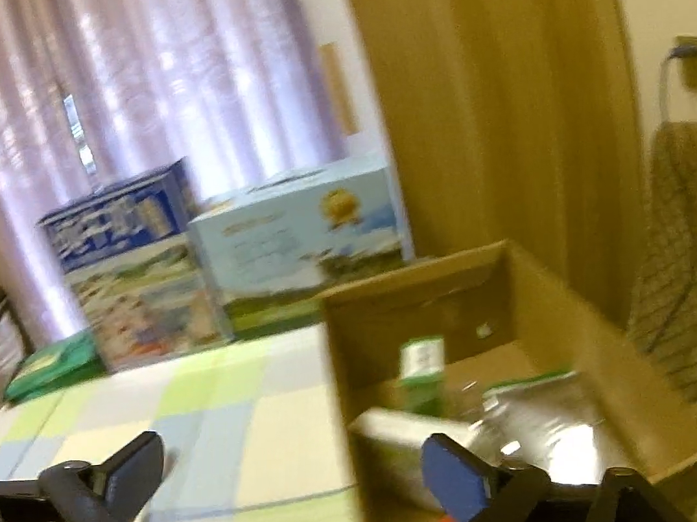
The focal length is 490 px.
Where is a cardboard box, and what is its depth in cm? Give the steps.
Pixel: (303, 233)
Edges: (212, 282), (395, 209)
Apparent size = √((395 - 212)² + (282 - 209)²) = 197 px
Physical size ≈ 27.4 cm
Distance = focal length × physical size / apparent size = 490 × 27.4 / 197 = 68.2 cm
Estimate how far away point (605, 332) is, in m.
0.307
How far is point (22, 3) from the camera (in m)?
1.194
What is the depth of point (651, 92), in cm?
61.0
